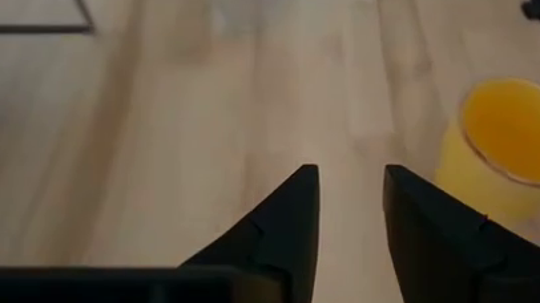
> In this image, how far are the gripper's fingertips from the orange mug seen at (516, 150)? Answer in a sentence.
I'd put it at 26.7cm.
